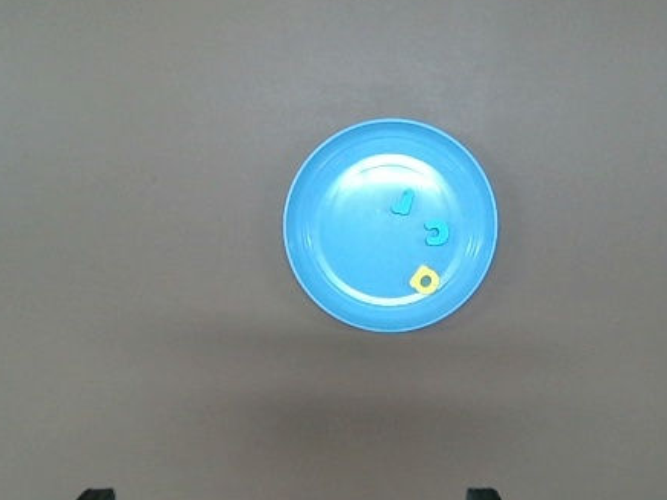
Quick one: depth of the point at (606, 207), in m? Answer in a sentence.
Its depth is about 0.555m.
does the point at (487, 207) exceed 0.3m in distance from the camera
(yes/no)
yes
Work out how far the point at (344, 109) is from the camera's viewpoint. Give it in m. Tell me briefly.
0.566m from the camera.
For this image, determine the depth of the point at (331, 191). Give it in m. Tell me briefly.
About 0.570m.
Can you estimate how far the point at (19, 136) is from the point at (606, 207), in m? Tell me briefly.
Approximately 0.575m.
